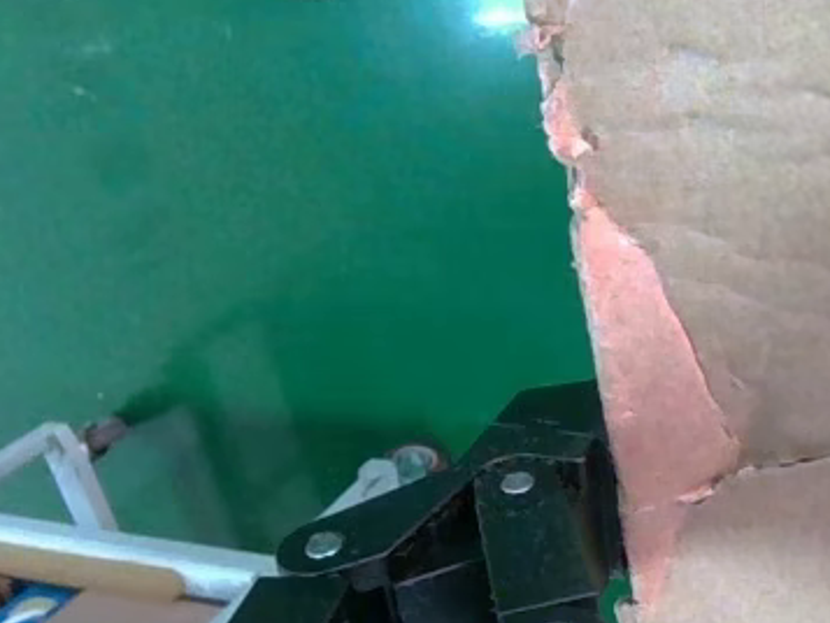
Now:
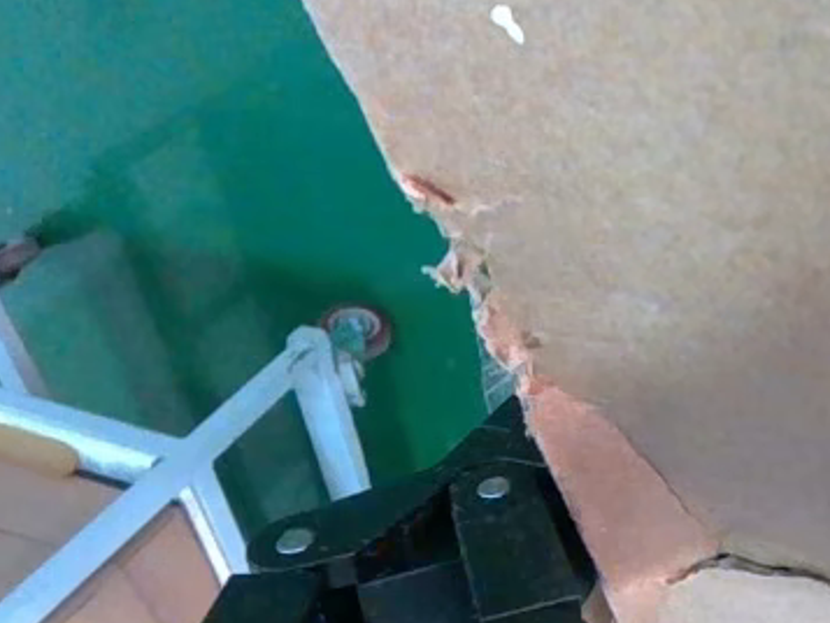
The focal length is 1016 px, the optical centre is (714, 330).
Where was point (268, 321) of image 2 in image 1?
[333, 471]
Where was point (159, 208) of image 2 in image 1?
[237, 376]
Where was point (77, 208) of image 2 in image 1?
[157, 388]
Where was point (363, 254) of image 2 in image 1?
[418, 400]
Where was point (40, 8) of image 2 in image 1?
[143, 211]
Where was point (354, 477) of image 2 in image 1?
hidden
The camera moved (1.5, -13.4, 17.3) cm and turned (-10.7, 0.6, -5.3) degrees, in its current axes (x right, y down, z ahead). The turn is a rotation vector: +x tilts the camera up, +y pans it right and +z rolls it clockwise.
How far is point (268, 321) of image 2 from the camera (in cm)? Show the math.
In image 1: (333, 471)
Lens distortion: small
Corrected for the turn = (333, 471) rotated by (10.7, -0.6, 5.3) degrees = (320, 245)
Parallax in y = 245 - 321 = -76 px
Pixels from centre = 245 - 330 = -85 px
Depth = (focal length · move down - pixels from centre · move ahead) / parallax = (1016 · (-13.4) - (-85) · 17.3) / (-76) = (-13614.4 - (-1470.5)) / (-76) = -12143.9 / (-76) = 159.8 cm
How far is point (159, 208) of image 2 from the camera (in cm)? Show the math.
In image 1: (237, 376)
Lens distortion: small
Corrected for the turn = (237, 376) rotated by (10.7, -0.6, 5.3) degrees = (224, 139)
Parallax in y = 139 - 208 = -69 px
Pixels from centre = 139 - 330 = -191 px
Depth = (focal length · move down - pixels from centre · move ahead) / parallax = (1016 · (-13.4) - (-191) · 17.3) / (-69) = (-13614.4 - (-3304.3)) / (-69) = -10310.1 / (-69) = 149.4 cm
